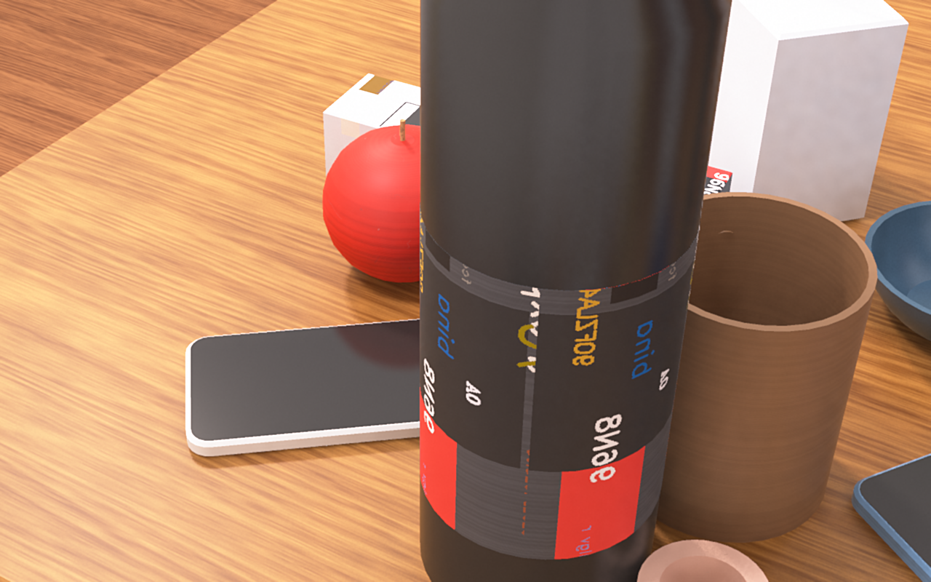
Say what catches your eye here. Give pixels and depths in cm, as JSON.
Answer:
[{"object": "phone", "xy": [302, 388], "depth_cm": 59.8}]

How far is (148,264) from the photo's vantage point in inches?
26.70

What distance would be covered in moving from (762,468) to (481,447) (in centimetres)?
12.1

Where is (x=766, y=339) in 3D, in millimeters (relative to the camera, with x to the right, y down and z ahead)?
(102, 16, 483)

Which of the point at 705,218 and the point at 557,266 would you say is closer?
the point at 557,266

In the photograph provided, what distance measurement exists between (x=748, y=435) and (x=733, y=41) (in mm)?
244

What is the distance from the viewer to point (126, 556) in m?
0.533

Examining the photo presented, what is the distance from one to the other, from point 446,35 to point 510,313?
0.086 meters

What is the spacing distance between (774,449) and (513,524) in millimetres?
106

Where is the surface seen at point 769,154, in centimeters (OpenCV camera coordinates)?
(14.5, -6.5, 67.6)

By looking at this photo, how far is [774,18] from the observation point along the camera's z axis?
25.59 inches

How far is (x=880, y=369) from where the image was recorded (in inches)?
24.70

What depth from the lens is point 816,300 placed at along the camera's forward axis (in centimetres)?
55.6

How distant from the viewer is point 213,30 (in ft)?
8.255

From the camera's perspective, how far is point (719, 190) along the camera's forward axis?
66.6cm

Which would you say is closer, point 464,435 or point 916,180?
point 464,435

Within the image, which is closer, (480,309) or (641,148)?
(641,148)

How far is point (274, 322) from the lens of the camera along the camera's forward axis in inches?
25.40
